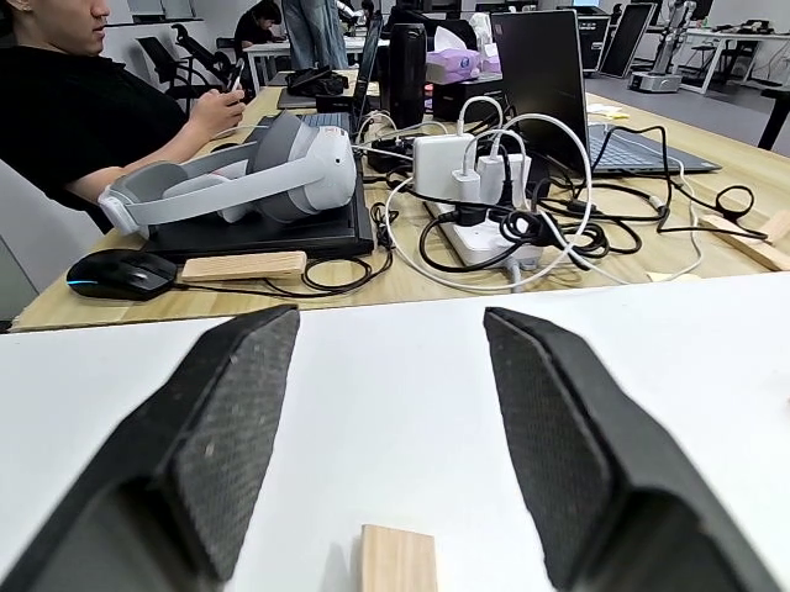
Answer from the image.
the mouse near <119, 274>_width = 5.1 centimetres
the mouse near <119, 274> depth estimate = 34.8 centimetres
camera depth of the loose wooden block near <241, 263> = 36.8 centimetres
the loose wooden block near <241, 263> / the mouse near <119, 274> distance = 10.8 centimetres
